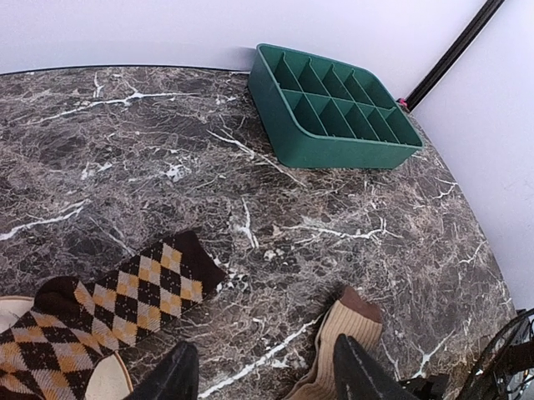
[request] What is the lateral distance, with direction, from the gripper tips to the tan sock at pixel 356,318?
[reply] Right: 4.5 inches.
[request] How far in the gripper's pointing direction does the tan sock at pixel 356,318 lie beyond the fingertips?
[reply] 6.6 inches.
[request] How far does the arm still need to advance before the fingertips are even with the brown-black-cream diamond-check sock at pixel 78,322?
[reply] 2.9 inches.
